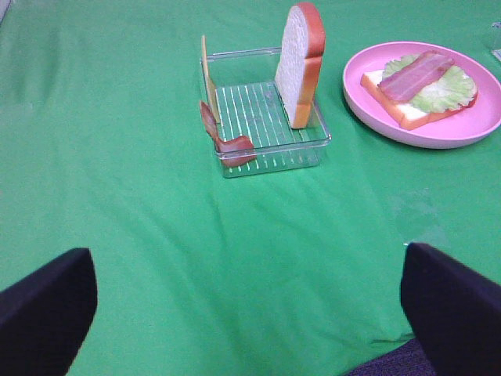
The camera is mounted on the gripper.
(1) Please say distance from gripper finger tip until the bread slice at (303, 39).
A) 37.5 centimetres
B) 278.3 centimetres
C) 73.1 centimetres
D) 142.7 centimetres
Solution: A)
